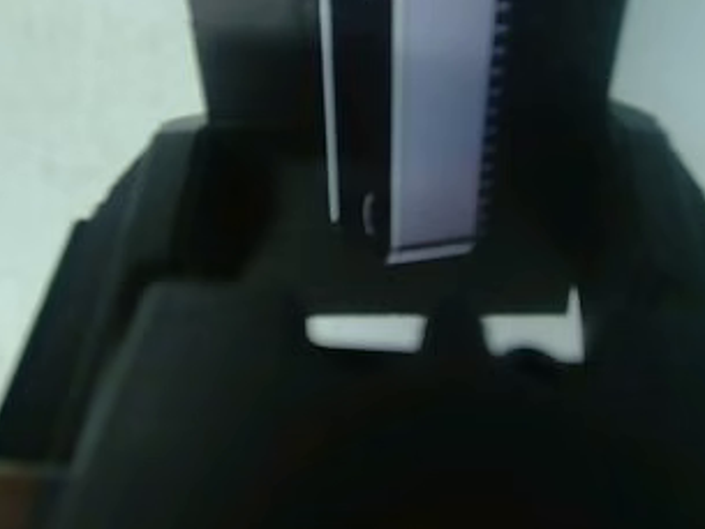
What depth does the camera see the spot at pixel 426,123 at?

89 millimeters

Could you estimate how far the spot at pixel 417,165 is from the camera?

93 millimeters

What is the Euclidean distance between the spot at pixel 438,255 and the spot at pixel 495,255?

9 millimeters

